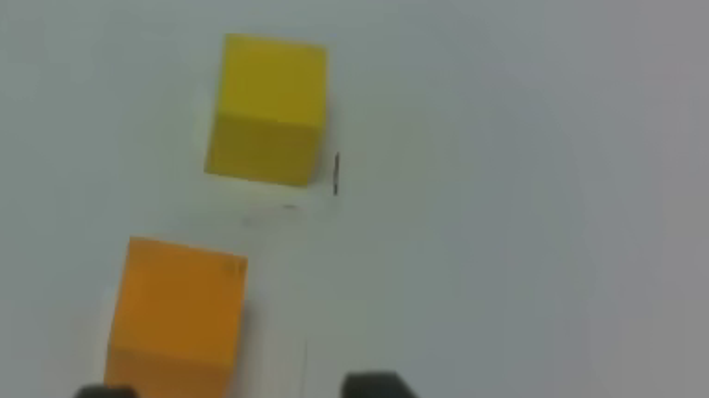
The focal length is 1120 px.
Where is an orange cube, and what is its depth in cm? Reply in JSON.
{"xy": [180, 324], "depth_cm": 35.4}
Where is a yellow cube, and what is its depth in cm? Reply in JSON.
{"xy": [267, 108], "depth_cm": 41.0}
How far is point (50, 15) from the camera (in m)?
0.48
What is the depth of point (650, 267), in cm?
43.8
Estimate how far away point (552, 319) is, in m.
0.42
